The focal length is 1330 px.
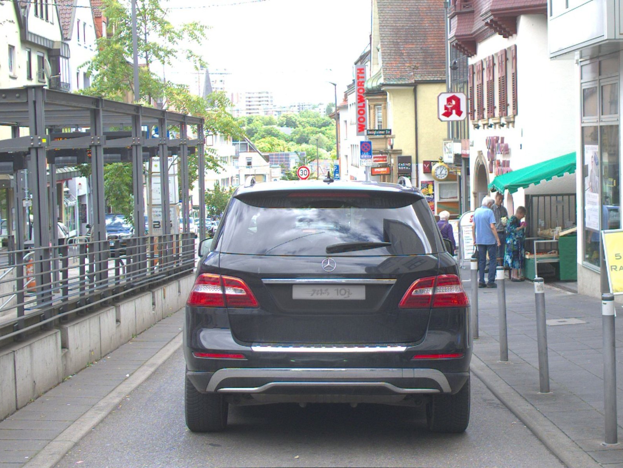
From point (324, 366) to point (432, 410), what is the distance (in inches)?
50.4

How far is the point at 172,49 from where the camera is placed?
3128 centimetres

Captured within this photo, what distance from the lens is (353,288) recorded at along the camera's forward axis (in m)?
8.12

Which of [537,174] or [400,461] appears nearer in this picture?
[400,461]

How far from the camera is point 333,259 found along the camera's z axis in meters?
8.15

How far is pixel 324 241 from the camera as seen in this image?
8164mm

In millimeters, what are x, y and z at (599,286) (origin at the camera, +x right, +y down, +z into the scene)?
(4752, 866, 22024)

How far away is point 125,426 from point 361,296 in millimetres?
2481

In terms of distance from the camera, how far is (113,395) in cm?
1108

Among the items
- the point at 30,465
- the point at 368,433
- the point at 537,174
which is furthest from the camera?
the point at 537,174

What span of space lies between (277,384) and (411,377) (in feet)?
2.67

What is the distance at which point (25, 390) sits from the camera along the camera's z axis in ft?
32.5

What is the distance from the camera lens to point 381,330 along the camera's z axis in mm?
8105

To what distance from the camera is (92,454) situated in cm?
847

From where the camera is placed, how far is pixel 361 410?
8374mm

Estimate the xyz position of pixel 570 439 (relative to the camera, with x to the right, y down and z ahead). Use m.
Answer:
(1.72, 1.36, 8.88)

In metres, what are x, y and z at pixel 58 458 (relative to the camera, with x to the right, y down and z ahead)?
(-1.55, 1.36, 8.19)

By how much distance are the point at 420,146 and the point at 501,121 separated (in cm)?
3061

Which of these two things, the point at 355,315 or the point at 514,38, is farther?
the point at 514,38

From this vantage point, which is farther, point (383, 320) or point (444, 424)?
point (444, 424)

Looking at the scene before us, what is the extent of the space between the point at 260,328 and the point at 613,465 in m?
2.28

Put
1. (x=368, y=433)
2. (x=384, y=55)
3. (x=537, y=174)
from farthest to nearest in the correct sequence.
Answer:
(x=384, y=55), (x=537, y=174), (x=368, y=433)

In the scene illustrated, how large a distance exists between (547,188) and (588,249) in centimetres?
285
